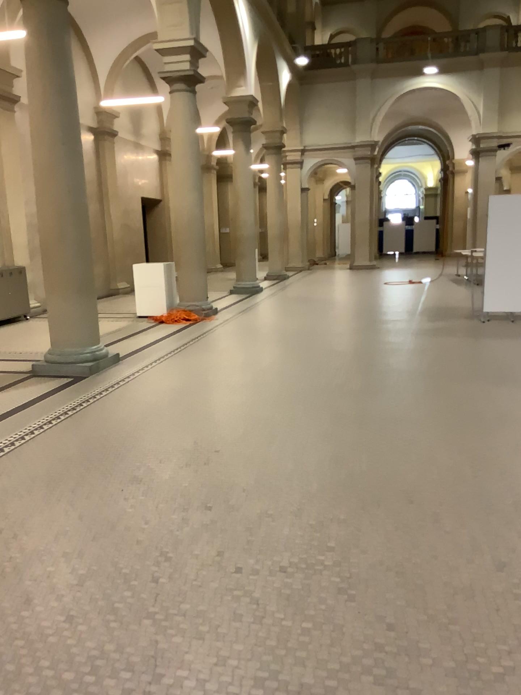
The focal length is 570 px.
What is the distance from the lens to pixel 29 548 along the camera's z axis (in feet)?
9.27

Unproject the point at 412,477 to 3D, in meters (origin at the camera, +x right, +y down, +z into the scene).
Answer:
(0.92, 0.83, 3.46)

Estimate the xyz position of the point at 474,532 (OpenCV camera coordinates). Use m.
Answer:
(1.06, 0.95, 2.83)

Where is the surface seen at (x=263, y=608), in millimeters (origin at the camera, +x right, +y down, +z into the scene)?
(16, 1087, 2326)

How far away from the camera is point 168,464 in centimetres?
383

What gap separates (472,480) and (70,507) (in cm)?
234

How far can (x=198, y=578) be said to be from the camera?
2.54 metres

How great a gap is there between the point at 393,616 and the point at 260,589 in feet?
1.83

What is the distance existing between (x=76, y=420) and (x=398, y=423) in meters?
2.62

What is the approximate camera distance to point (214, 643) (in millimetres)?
2143

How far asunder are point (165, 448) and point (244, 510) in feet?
3.75

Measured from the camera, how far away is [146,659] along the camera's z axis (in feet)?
6.78

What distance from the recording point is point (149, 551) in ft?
9.10

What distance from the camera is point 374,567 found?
2562 millimetres

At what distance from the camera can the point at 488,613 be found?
2.25 meters

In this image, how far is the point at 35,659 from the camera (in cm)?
209
